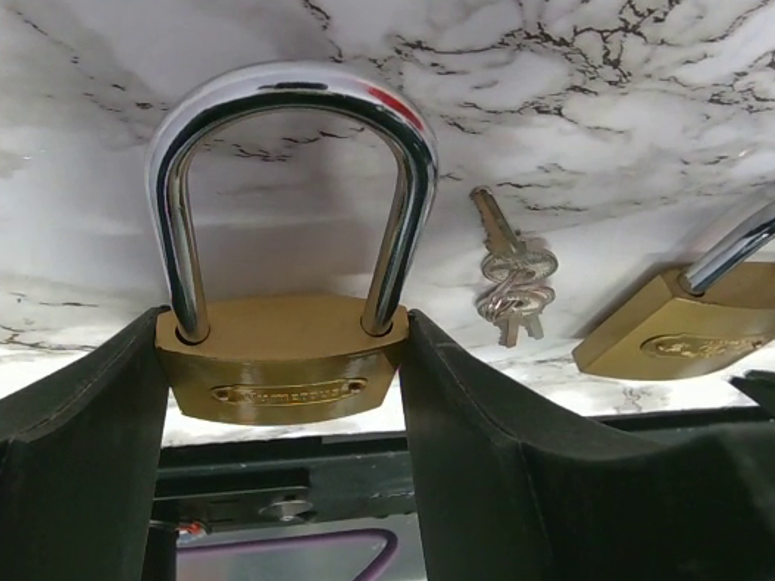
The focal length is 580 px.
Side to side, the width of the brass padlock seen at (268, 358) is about 4.7 centimetres.
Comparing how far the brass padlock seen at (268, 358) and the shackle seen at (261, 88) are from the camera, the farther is the brass padlock.
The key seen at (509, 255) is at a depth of 15.6 centimetres.
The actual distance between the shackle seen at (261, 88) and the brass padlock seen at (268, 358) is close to 6.7 centimetres.
